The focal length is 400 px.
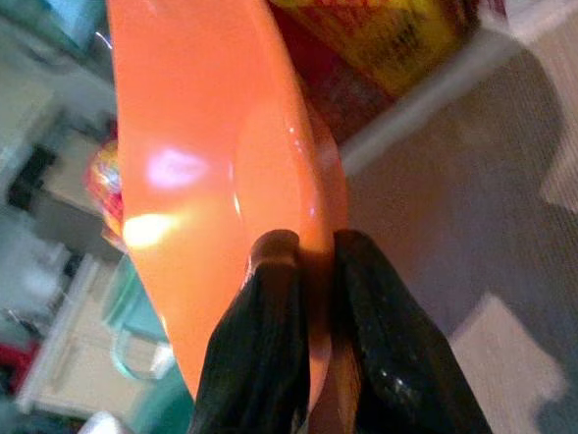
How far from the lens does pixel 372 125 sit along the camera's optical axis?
0.822 ft

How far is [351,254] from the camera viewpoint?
78mm

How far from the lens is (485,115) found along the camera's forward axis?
0.594ft

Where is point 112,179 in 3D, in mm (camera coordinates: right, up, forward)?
(-161, 34, 358)

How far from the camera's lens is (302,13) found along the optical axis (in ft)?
0.681

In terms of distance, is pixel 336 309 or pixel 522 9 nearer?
pixel 336 309

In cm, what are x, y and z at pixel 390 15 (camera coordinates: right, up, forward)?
(5.1, 10.1, 20.0)

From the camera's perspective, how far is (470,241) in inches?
6.18

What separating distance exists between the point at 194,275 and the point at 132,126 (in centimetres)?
9.8

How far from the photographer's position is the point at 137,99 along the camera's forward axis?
22.8 cm

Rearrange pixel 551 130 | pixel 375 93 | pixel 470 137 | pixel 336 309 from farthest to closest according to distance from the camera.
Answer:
pixel 375 93, pixel 470 137, pixel 551 130, pixel 336 309

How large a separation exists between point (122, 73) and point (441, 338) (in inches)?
8.53

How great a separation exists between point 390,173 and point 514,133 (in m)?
0.068

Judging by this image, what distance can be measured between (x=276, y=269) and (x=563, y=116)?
13.6 centimetres

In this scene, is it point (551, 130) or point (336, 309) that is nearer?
point (336, 309)

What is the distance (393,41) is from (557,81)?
0.274 ft

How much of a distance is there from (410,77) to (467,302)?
0.442 ft

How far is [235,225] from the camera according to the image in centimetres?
24.1

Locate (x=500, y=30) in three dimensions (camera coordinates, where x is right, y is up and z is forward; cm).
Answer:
(10.1, 8.9, 19.0)

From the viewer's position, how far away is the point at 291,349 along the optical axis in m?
0.063

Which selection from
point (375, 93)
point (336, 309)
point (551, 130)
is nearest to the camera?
point (336, 309)

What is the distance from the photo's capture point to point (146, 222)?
0.259 m

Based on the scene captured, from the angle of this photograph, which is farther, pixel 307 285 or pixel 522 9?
pixel 522 9
